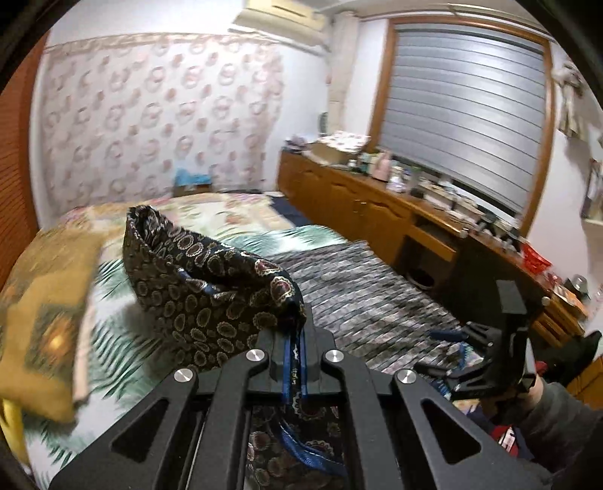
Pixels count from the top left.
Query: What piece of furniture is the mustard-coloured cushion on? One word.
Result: Bed
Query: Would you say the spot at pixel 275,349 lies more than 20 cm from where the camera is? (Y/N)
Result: N
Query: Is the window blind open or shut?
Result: The window blind is shut.
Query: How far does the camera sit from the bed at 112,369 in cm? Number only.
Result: 17.6
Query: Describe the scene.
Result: A black gripper holds up a dark patterned cloth with blue edging in a bedroom. Behind it is a bed with leafy bedding and a mustard-coloured cushion, and a long wooden cabinet cluttered with small items runs along the right wall. A second gripper is visible on the right, near a person's sleeved arm.
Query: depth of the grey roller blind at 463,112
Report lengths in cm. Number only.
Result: 110.1
